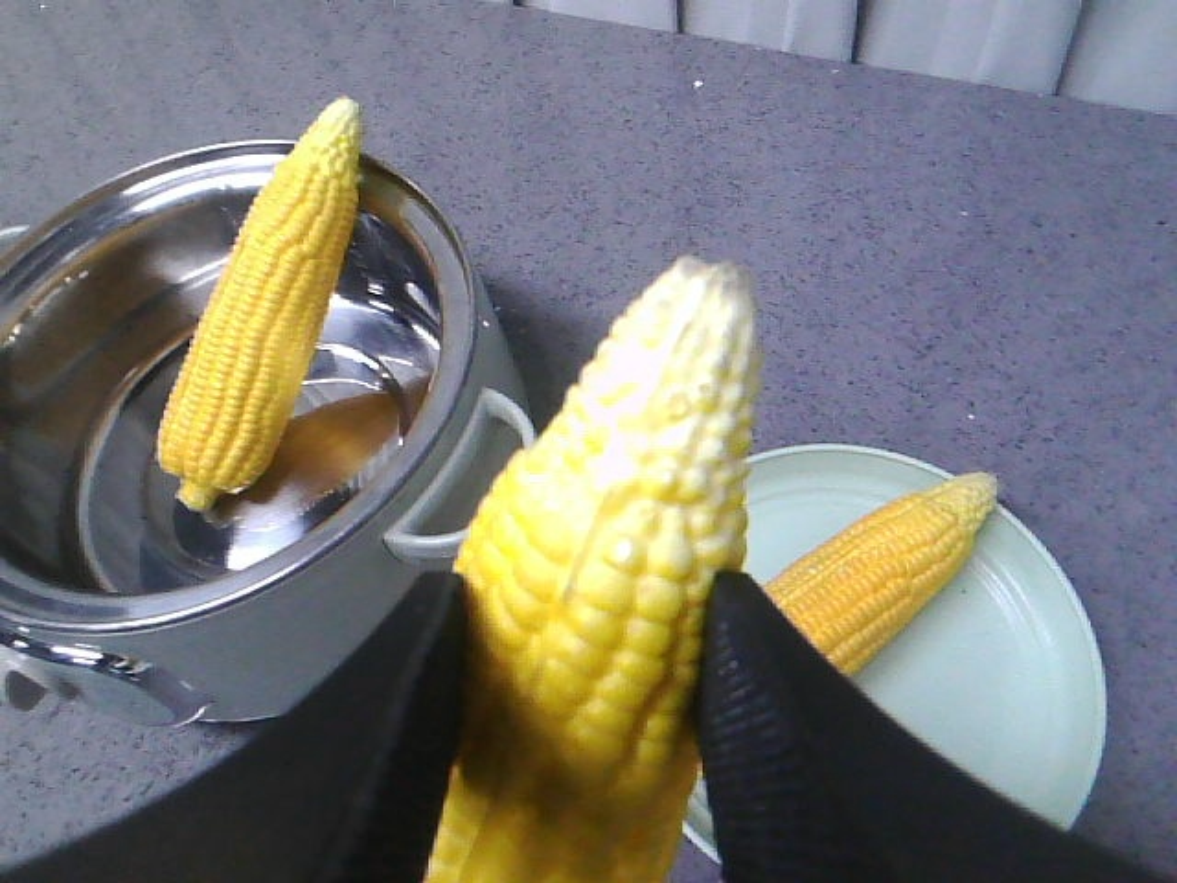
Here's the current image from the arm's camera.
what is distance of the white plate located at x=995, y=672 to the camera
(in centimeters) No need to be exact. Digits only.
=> 39
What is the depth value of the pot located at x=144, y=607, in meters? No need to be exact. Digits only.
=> 0.32
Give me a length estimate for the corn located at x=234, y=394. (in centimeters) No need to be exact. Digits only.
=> 20
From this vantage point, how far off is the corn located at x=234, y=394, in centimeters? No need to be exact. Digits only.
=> 40
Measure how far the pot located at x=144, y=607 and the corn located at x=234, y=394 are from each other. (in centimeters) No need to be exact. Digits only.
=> 11
